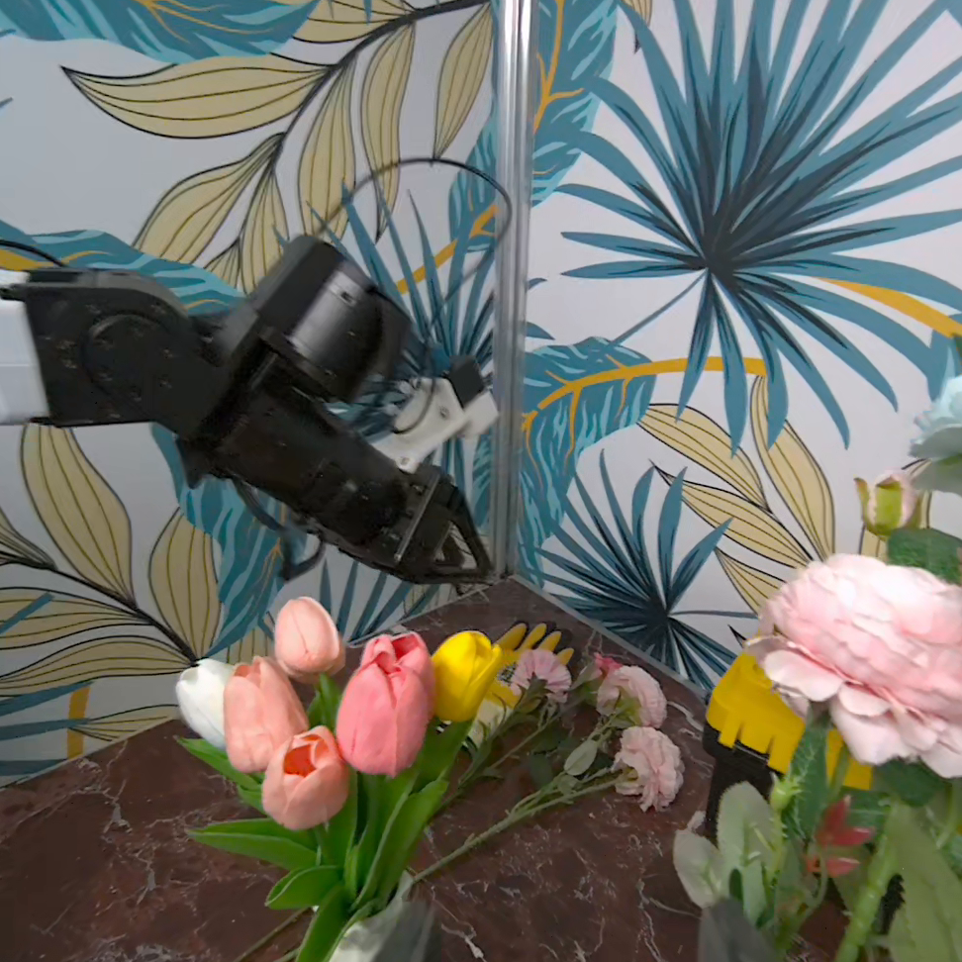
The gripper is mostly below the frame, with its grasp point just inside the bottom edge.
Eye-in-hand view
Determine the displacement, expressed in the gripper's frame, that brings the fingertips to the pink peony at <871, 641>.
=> 8.7 centimeters to the right, then 2.1 centimeters down, then 10.2 centimeters forward
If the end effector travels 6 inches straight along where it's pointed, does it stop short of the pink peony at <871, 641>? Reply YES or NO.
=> NO
